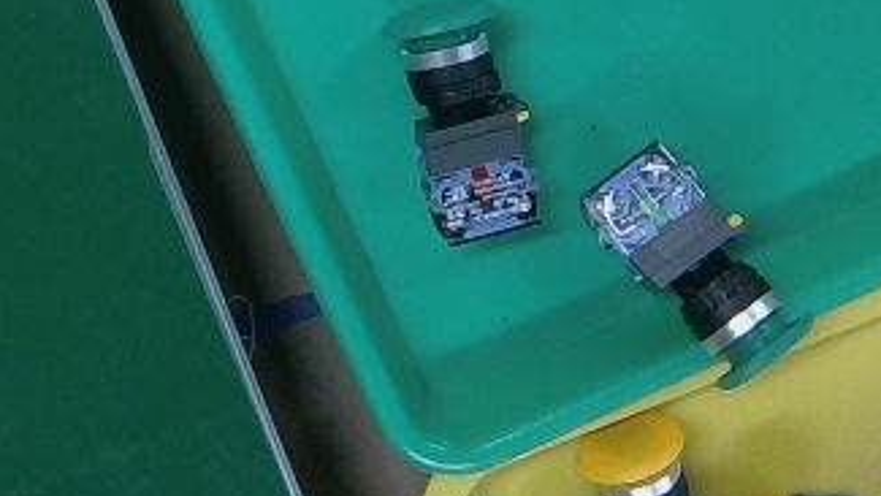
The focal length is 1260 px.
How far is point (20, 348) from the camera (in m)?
0.378
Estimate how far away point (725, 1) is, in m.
0.442
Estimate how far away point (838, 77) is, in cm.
44.6
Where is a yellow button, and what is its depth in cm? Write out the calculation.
Pixel: (630, 451)
Opposite edges: (578, 469), (681, 435)
Span in the image = sqrt((681 - 578)^2 + (469 - 435)^2) = 108 px
Physical span: about 3.8 cm
Depth = focal length * physical span / span in the image = 1260 * 3.8 / 108 = 44.3 cm
